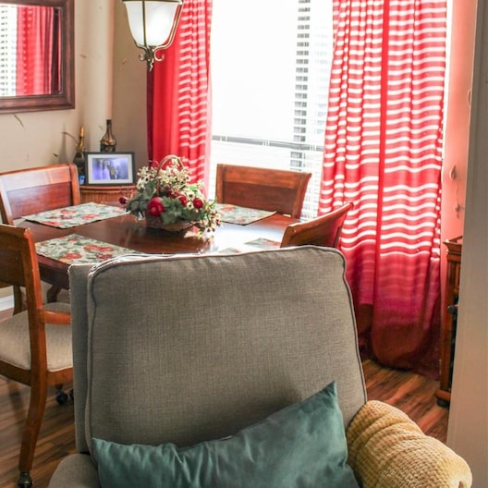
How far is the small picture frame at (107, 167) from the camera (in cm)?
454.1
